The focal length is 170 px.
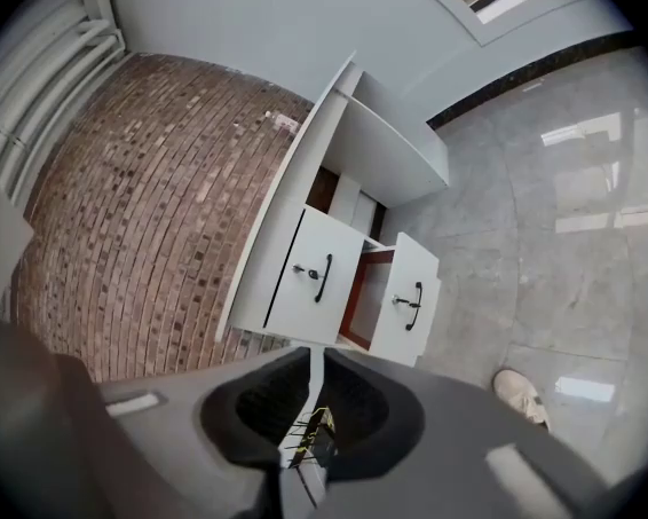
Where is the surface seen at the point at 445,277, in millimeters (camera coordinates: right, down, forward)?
(529, 78, 664)

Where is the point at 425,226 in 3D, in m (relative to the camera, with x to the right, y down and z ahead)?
(0.552, -0.181, 0.863)

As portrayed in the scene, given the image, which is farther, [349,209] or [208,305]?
[349,209]

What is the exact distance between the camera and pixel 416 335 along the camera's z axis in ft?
1.309

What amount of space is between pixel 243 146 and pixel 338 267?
0.979 metres

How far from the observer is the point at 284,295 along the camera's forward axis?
37.3cm

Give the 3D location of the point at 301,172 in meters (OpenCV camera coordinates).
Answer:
(-0.059, -0.236, 0.437)

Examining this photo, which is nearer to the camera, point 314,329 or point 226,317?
point 226,317

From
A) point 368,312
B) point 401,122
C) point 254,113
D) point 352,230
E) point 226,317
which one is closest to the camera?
point 226,317

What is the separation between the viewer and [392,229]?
1.105 m

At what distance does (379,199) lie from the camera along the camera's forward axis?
1.146 m

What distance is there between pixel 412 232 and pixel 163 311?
1420 millimetres

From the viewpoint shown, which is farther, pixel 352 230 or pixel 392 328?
pixel 352 230

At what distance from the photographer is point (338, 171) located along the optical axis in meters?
0.989

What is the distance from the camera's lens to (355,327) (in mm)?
614

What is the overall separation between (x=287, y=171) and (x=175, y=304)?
0.847 meters

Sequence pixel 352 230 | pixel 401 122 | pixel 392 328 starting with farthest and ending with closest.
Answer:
pixel 401 122 > pixel 352 230 > pixel 392 328

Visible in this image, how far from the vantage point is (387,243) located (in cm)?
109.6

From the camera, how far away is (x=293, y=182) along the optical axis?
423 millimetres

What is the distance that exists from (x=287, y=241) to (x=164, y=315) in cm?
83.9

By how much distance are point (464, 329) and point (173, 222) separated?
4.547 ft

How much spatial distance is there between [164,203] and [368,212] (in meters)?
1.237

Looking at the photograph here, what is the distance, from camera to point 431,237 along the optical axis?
808mm
